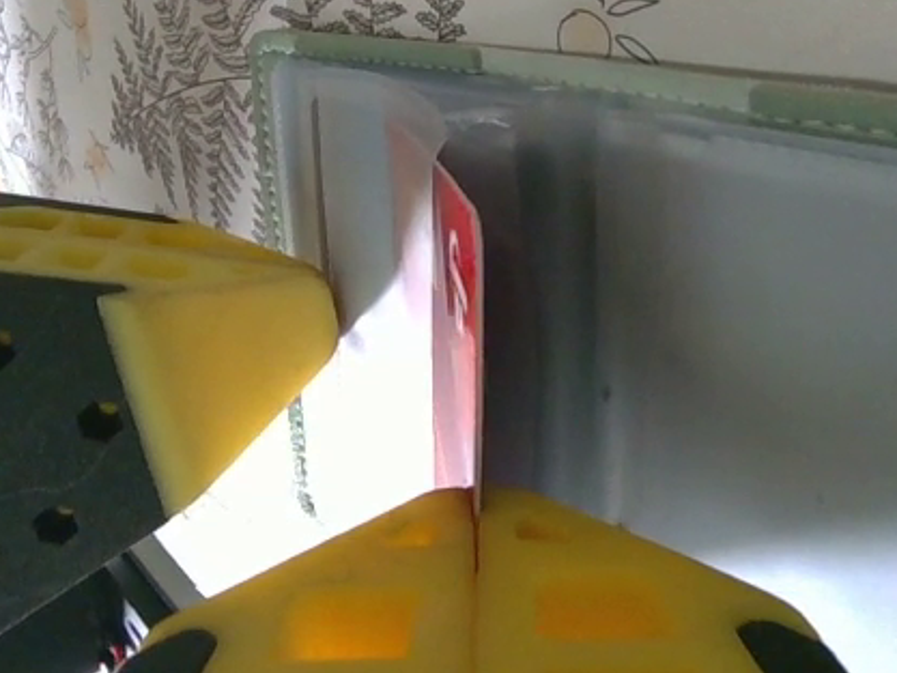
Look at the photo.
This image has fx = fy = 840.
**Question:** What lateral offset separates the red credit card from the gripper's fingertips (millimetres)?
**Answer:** Left 2 millimeters

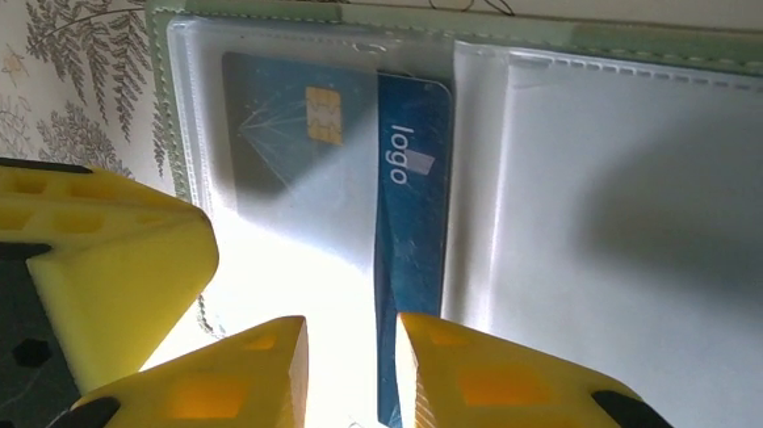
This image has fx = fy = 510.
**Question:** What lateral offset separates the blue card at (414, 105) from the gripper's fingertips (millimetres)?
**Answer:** Right 12 millimeters

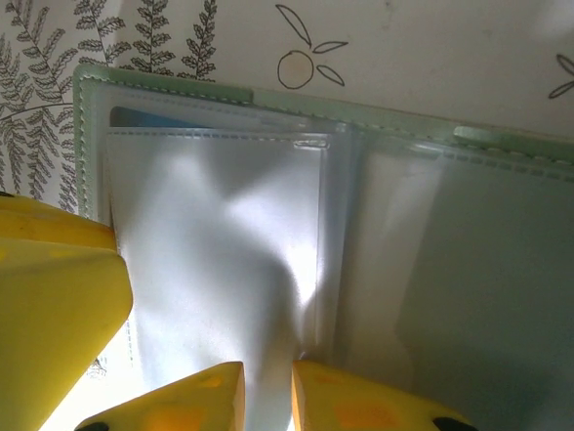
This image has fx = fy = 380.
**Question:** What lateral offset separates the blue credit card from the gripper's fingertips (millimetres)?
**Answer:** Left 43 millimeters

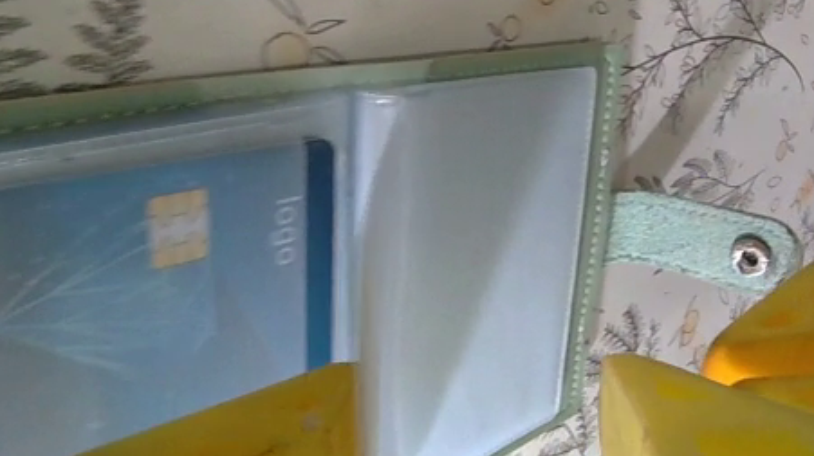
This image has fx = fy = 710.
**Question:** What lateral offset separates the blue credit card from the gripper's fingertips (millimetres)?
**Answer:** Left 50 millimeters

